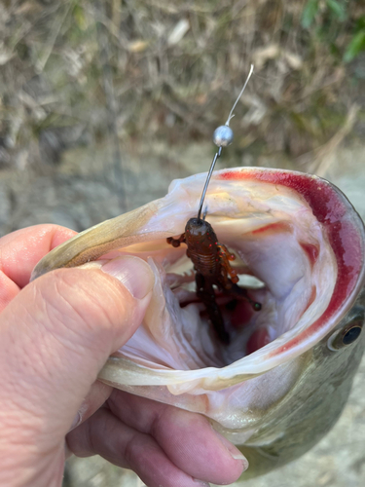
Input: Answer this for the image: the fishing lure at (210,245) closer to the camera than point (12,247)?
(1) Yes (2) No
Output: 1
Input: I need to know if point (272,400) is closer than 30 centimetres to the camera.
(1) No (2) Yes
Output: 2
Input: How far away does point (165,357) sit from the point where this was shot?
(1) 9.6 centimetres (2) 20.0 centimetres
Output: 2
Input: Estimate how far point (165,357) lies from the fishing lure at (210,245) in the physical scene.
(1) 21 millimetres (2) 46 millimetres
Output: 2
